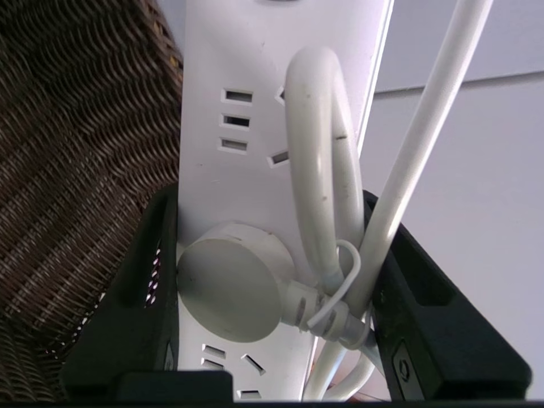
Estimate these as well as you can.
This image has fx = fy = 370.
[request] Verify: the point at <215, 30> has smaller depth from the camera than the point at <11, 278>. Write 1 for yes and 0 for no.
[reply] 1
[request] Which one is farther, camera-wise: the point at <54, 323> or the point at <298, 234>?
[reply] The farther one is the point at <54, 323>.
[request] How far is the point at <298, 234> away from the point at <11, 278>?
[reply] roughly 21.3cm
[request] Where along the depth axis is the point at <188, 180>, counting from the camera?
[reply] Around 11.0cm.
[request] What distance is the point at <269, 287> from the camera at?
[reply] Around 10.0cm.
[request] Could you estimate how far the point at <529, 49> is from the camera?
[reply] Approximately 15.3cm.
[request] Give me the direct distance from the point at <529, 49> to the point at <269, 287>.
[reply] Just about 14.2cm.
